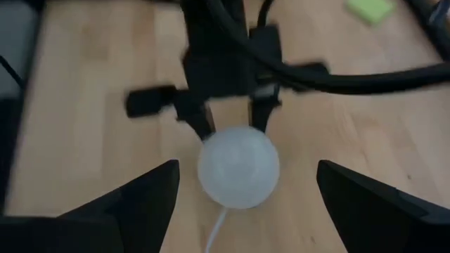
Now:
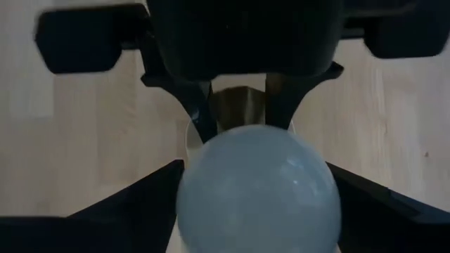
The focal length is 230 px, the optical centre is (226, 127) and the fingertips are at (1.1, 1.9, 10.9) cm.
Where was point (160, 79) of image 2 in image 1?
[185, 115]
